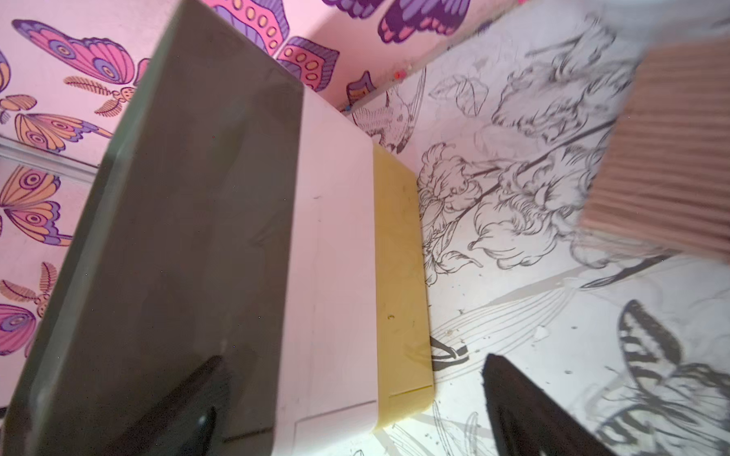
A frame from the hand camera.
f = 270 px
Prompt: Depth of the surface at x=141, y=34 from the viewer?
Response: 12.5 in

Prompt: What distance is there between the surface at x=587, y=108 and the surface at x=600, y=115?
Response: 0.4 in

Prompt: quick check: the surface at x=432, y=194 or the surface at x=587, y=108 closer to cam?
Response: The surface at x=587, y=108

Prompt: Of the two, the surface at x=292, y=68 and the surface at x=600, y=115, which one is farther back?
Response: The surface at x=292, y=68

